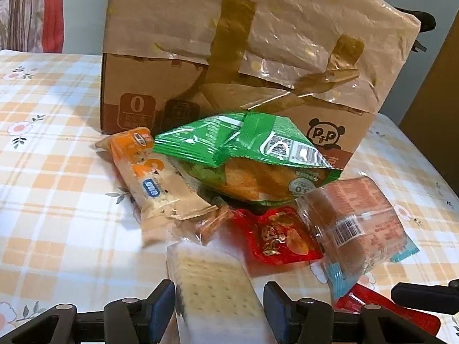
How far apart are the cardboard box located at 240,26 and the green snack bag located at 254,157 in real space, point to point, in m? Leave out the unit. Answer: 0.126
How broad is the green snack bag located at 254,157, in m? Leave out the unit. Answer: 0.069
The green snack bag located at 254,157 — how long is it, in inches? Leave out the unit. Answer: 5.1
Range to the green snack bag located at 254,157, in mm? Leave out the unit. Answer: 196
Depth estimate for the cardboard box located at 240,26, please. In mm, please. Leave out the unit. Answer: 221
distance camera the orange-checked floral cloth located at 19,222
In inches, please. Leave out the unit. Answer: 8.0
